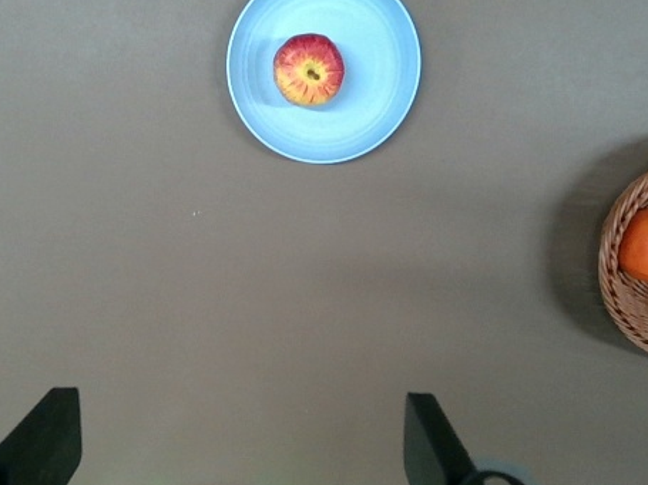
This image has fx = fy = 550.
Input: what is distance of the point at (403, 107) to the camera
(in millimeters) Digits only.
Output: 578
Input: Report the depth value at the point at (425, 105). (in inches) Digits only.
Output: 23.7
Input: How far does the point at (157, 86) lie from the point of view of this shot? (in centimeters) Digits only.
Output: 58.0
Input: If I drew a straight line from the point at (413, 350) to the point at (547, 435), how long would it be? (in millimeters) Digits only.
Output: 205
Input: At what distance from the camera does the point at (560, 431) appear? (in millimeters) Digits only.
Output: 715
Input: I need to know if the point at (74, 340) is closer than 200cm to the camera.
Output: yes
